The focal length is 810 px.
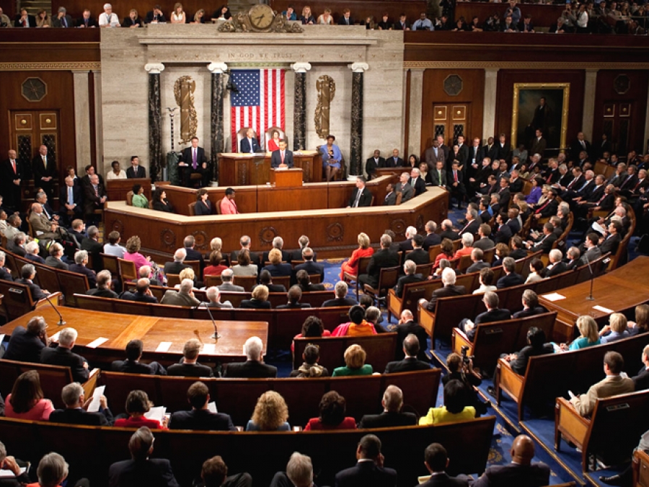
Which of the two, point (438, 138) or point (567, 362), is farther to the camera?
point (438, 138)

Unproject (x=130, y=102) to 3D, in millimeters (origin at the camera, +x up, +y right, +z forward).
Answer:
(2811, -3869, 16210)

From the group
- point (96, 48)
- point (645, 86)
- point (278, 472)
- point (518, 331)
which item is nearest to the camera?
point (278, 472)

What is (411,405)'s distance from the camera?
6433 mm

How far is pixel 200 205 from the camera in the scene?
1317cm

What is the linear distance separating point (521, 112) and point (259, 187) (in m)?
7.83

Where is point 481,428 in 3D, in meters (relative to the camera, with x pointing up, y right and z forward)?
(-1.28, 1.09, 5.60)

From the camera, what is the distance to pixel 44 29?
50.7 ft

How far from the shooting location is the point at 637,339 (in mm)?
7252

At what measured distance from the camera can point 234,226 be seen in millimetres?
12684

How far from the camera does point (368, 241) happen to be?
10587mm

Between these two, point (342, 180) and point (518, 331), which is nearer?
point (518, 331)

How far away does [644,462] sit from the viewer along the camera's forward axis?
5.50 metres

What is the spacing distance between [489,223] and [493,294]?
644cm

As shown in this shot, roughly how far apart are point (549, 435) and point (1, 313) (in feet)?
19.7

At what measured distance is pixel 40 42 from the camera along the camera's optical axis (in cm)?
1552

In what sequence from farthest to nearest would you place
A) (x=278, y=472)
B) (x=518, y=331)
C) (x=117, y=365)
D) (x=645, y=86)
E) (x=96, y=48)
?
(x=645, y=86) → (x=96, y=48) → (x=518, y=331) → (x=117, y=365) → (x=278, y=472)

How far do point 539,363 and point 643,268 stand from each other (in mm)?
3614

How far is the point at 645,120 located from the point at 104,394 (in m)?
17.2

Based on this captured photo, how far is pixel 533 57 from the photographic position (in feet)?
61.3

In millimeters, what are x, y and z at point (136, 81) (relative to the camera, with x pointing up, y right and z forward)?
(3216, -3739, 16146)

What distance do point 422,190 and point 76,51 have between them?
286 inches

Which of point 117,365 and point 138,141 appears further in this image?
point 138,141
